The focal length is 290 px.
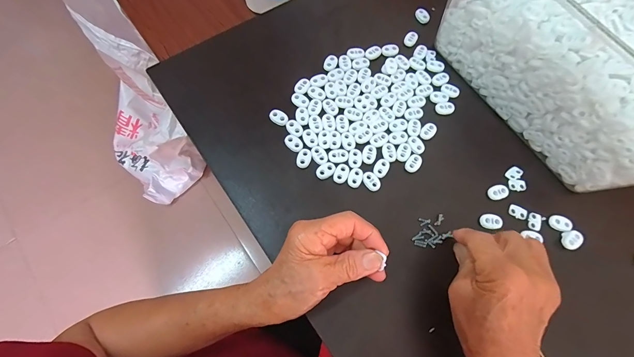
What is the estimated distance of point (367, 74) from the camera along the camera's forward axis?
0.364 metres

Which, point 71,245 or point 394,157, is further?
point 71,245

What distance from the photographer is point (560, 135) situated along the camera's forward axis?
303 mm

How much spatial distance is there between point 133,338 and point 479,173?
0.390 metres

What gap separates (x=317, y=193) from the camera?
1.034 feet

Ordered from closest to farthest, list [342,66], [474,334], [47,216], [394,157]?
1. [474,334]
2. [394,157]
3. [342,66]
4. [47,216]

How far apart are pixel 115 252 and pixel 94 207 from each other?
0.261 m

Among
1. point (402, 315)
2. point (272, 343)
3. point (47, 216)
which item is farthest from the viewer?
point (47, 216)

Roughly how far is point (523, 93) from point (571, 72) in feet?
0.180

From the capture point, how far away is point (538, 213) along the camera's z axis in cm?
31.9

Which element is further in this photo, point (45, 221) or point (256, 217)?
point (45, 221)

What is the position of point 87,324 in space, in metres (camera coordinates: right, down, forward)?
(-0.224, 0.143, 0.285)

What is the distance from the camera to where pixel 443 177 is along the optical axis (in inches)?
12.89

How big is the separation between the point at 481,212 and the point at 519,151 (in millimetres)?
95

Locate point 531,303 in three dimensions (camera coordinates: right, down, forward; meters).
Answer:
(0.154, 0.090, 0.211)

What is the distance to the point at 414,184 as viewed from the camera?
0.324 m

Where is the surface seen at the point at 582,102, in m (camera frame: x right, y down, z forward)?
(0.240, -0.069, 0.264)

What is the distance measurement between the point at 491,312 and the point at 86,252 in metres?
1.621

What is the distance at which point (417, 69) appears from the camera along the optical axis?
37.2cm

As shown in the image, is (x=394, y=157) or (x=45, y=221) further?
(x=45, y=221)

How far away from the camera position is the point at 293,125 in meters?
0.336

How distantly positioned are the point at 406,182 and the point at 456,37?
0.618 feet

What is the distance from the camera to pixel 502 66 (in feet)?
1.052
